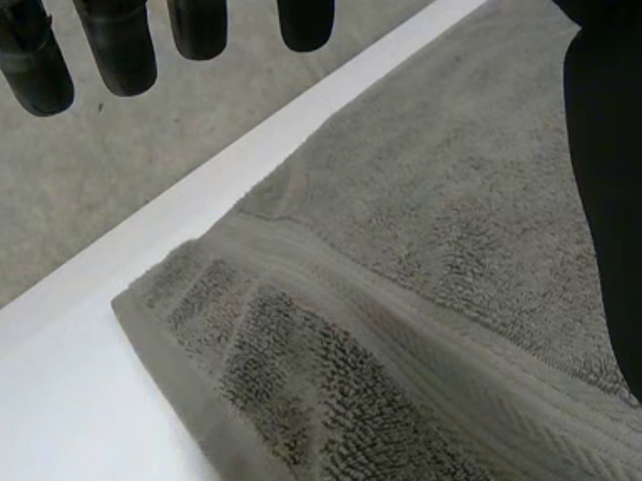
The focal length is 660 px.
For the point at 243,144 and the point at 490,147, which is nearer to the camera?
the point at 490,147

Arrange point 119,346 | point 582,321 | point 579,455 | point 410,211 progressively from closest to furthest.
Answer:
1. point 579,455
2. point 582,321
3. point 410,211
4. point 119,346

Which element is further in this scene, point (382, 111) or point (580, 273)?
point (382, 111)

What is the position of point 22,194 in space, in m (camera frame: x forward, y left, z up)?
(0.631, 0.283, 0.043)

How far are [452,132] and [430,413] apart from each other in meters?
0.20

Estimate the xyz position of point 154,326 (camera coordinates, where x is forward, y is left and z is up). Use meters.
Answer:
(0.354, 0.090, -0.047)

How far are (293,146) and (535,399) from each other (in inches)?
16.12

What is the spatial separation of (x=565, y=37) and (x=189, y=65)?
39.4cm

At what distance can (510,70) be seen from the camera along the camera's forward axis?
384mm

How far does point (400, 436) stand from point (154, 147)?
1.780 feet

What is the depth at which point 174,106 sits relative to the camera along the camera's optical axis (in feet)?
2.19

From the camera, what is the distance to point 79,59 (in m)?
0.62

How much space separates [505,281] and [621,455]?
3.30 inches

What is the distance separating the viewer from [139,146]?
2.169 ft

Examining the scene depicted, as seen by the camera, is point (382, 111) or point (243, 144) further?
point (243, 144)

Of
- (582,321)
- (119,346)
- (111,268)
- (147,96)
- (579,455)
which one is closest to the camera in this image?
(579,455)

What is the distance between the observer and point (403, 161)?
0.35 meters

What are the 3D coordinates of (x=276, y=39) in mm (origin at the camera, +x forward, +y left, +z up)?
(691, 45, 205)

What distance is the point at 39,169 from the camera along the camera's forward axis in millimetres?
632

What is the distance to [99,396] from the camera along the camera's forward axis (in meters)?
0.33

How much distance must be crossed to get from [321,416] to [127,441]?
0.382 feet

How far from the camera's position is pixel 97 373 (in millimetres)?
356

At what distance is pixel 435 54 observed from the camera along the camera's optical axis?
18.98 inches
